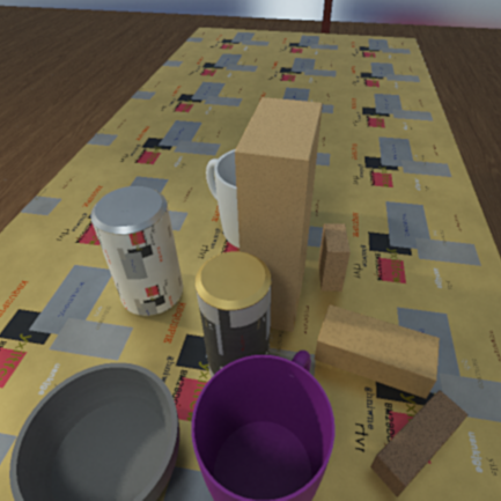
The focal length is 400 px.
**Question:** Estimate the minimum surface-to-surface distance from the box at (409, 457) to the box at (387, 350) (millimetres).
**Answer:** 5

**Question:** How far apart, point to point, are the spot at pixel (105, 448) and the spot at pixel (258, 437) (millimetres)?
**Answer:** 119

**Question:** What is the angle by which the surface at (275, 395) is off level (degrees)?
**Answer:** 87

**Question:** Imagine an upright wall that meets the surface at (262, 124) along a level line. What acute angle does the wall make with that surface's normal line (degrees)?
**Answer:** 0

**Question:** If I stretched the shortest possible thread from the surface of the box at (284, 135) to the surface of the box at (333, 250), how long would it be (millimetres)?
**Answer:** 16

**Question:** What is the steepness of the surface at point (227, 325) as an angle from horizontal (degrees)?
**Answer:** 90

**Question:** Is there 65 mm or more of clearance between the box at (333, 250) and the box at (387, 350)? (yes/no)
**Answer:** no

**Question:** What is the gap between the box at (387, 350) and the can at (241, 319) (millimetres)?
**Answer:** 44

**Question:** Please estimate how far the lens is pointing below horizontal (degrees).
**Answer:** 45

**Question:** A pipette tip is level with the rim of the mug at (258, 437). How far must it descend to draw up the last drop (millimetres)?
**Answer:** 92

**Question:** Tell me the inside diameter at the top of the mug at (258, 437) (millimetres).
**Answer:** 82

